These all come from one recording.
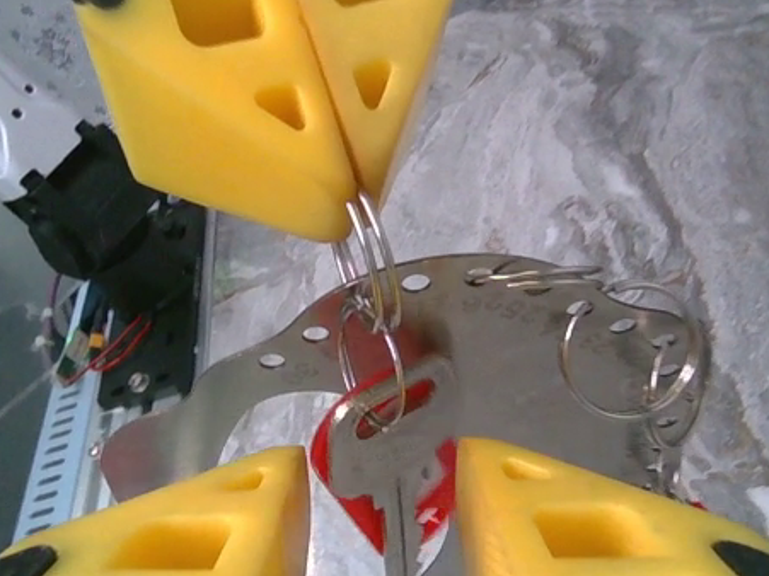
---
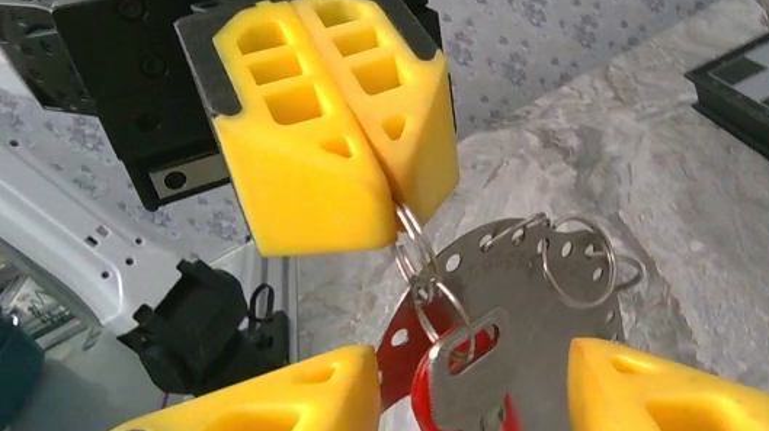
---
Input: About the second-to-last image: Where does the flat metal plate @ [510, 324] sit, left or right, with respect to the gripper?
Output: right
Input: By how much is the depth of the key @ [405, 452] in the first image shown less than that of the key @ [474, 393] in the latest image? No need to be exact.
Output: 2 centimeters
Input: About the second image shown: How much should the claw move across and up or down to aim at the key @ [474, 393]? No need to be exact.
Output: 0 centimeters to the right / 4 centimeters down
